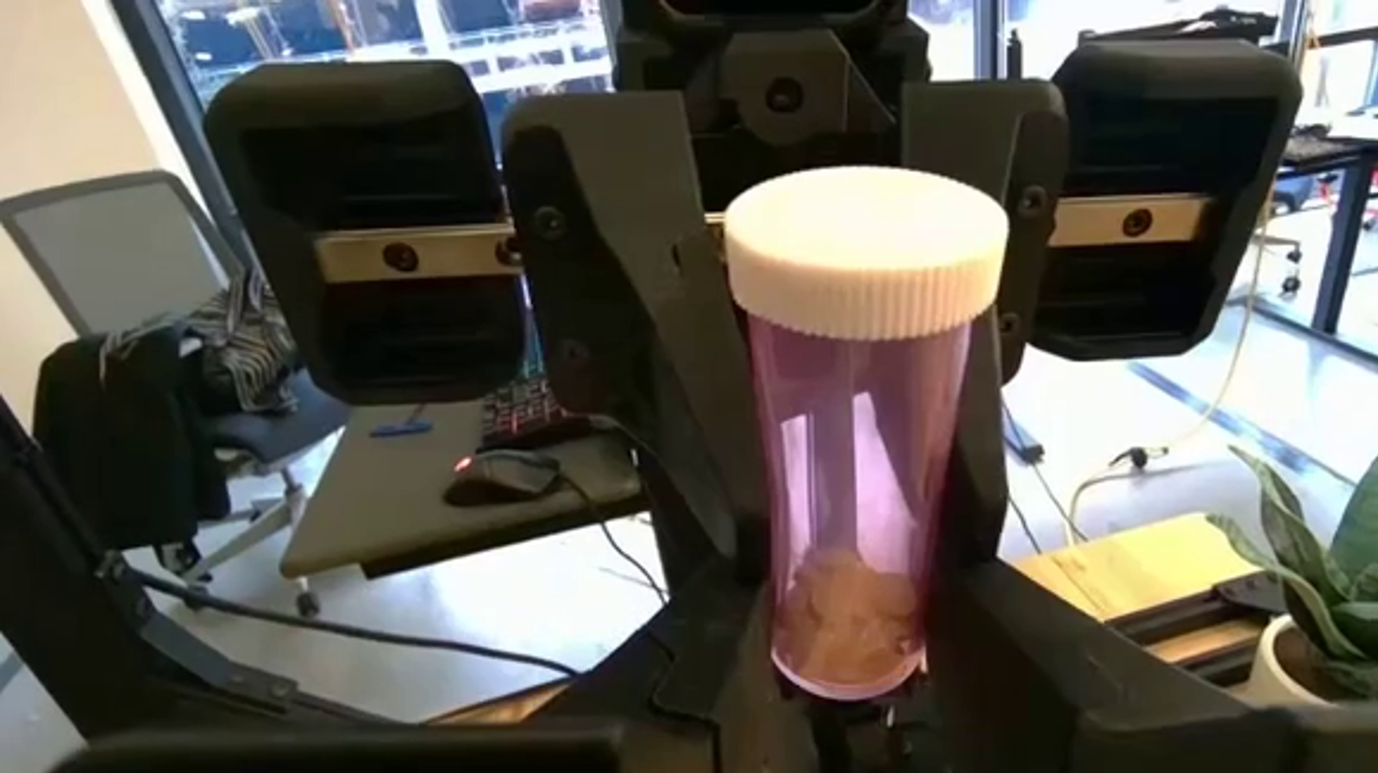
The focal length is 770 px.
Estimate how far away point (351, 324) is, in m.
0.139
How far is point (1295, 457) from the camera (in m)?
2.205
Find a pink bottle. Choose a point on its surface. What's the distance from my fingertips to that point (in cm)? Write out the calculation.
Where the fingertips would meet: pixel (851, 561), depth: about 10.9 cm
Pink bottle: pixel (865, 246), depth: about 7.6 cm
Ahead = object depth - fingertip depth = 7.6 - 10.9 = -3.3 cm
Right of the fingertips: about -0.2 cm
Down from the fingertips: about -3.7 cm
Total distance = sqrt(ahead^2 + right^2 + down^2) = sqrt((-3.3)^2 + (-0.2)^2 + (-3.7)^2) = 5.0 cm
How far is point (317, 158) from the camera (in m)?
0.122
